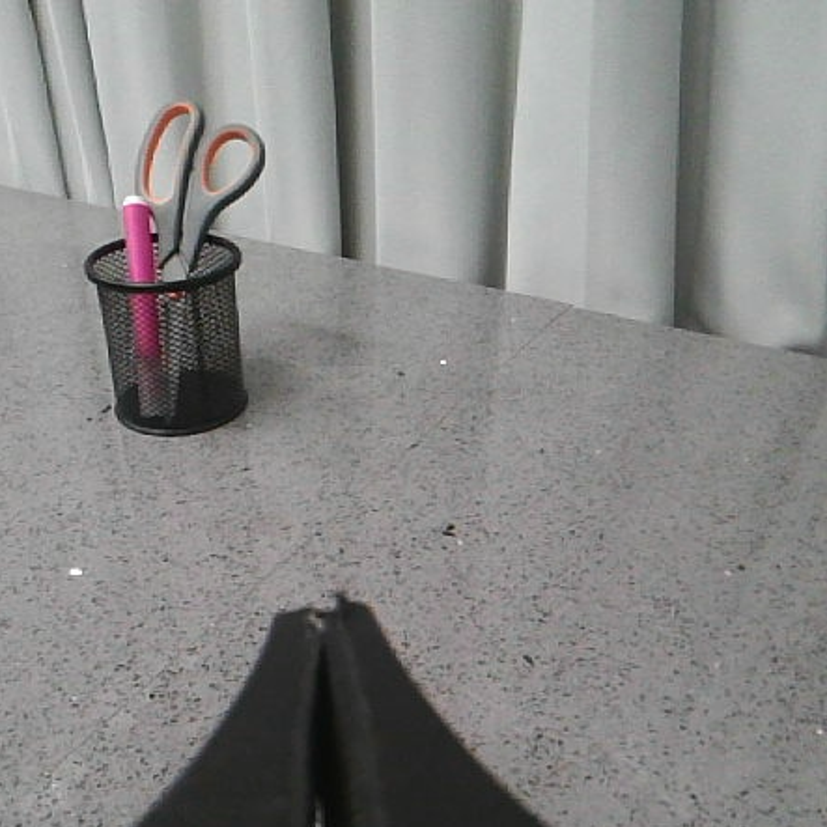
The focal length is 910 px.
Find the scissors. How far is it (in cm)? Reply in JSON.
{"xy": [185, 213], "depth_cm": 54.8}
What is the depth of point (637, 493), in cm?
47.6
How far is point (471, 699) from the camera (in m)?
0.357
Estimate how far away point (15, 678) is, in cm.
37.3
